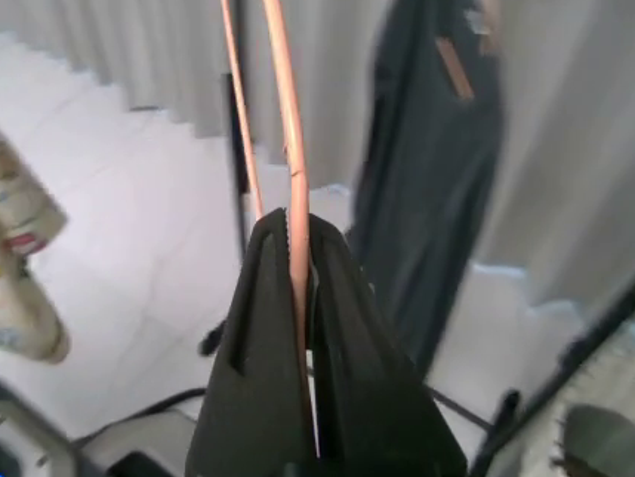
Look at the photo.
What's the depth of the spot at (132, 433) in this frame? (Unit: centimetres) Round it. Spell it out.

Eighty-eight centimetres.

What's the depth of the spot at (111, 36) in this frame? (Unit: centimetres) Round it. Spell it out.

One hundred eighty-four centimetres.

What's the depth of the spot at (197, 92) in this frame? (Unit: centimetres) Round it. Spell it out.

One hundred eighty-one centimetres.

